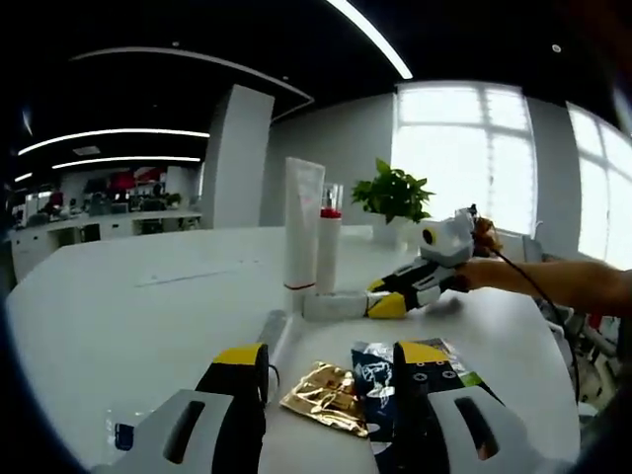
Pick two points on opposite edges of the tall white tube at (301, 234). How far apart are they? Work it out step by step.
Physical size ≈ 3.8 cm
Opposite edges: (286, 234), (317, 236)
Size in the image = √((317 - 286)² + (236 - 234)²) = 31 px
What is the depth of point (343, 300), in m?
0.247
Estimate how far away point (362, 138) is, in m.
2.366
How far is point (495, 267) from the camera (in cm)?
24.1
